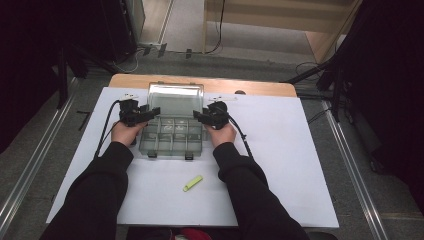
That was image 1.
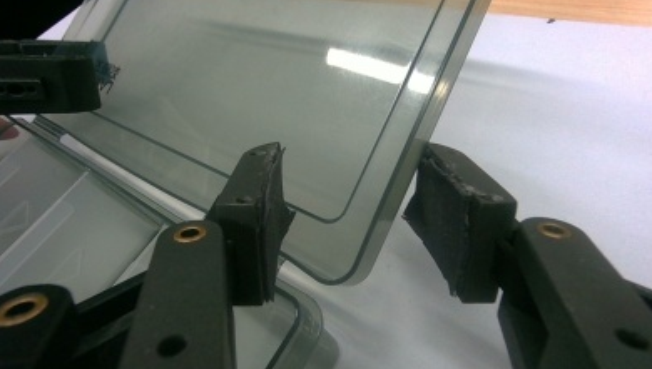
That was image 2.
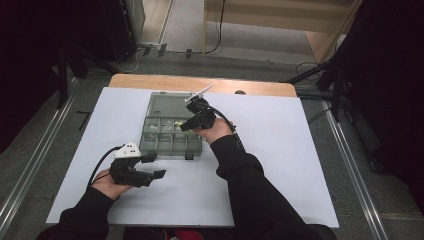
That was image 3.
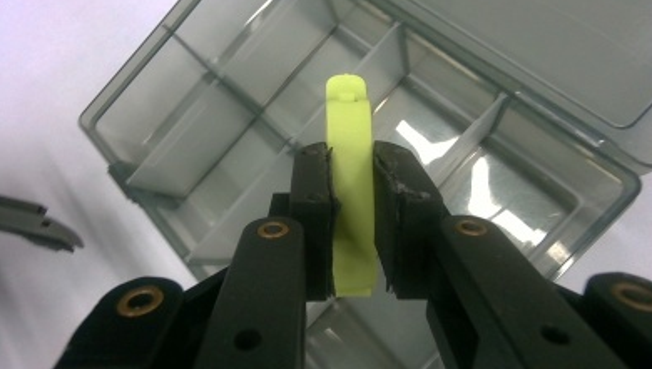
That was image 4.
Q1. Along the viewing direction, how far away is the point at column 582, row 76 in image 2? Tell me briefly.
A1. 141 millimeters, roughly.

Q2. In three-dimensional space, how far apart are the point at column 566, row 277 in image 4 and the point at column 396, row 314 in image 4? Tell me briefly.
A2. Straight line: 69 millimeters.

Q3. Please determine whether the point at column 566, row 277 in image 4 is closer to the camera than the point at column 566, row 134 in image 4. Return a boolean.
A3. false

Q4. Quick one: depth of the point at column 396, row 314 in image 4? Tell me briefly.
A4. Somewhere near 159 millimeters.

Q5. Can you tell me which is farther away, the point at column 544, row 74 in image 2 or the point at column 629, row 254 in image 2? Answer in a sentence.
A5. It's the point at column 544, row 74 in image 2.

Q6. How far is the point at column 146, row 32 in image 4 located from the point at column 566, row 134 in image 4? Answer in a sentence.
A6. That's roughly 243 millimeters.

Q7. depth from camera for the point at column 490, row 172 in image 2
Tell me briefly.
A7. 129 millimeters from the camera.

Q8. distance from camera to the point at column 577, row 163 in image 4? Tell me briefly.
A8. Depth: 150 millimeters.

